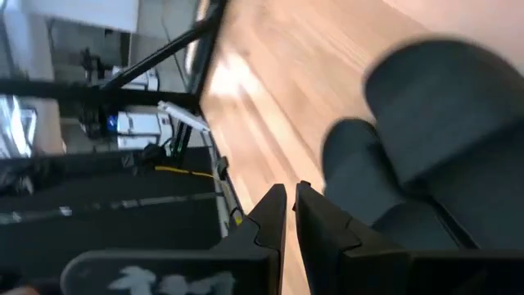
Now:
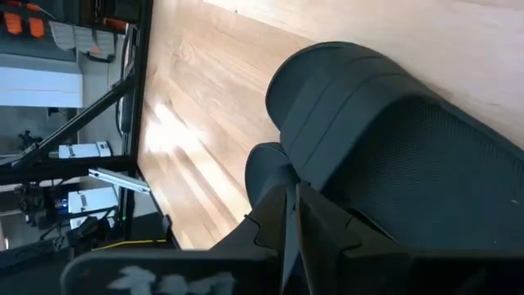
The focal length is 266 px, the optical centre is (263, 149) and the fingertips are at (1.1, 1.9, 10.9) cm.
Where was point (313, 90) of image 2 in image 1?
[428, 86]
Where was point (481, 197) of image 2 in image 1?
out of view
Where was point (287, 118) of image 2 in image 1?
[389, 106]
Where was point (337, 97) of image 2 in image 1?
[457, 100]
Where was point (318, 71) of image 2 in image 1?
[438, 67]
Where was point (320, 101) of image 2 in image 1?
[435, 99]
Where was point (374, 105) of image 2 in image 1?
[498, 117]
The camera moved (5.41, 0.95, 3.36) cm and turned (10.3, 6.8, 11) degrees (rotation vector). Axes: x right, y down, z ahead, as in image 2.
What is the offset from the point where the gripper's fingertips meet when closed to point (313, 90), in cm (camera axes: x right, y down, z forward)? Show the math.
Match in image 1: (428, 86)
Lens distortion: small
With the camera's turn undone = (428, 86) rotated by (-10.3, -6.8, -11) degrees = (374, 112)
Parallax in x = 374 - 313 = 61 px
Pixels from centre = 374 - 263 = 111 px
Depth = (focal length × move right - pixels from centre × move ahead) / parallax = (266 × 5.41 - 111 × 3.36) / 61 = (1439.06 - 372.96) / 61 = 1066.1 / 61 = 17.5 cm
Right of the camera = (x - centre x) × depth / focal length = (313 - 263) × 17.5 / 266 = 3.3 cm
Down from the camera = (y - centre y) × depth / focal length = (90 - 149) × 17.5 / 266 = -3.9 cm
From the fingertips = (right, down, depth) - fingertips = (3.3, -3.9, 17.5) - (1.1, 1.9, 10.9) = (2.2, -5.8, 6.6) cm
Between the fingers? no
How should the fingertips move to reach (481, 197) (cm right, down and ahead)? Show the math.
Match in image 1: out of view, so can't triangulate
Depth by eye ≈ 14.5 cm
Right of the camera ≈ 12.1 cm
Down from the camera ≈ 2.6 cm
From the fingertips = (right, down, depth) - fingertips = (12.1, 2.6, 14.5) - (1.1, 1.9, 10.9) = (11.0, 0.7, 3.6) cm
Between the fingers? no
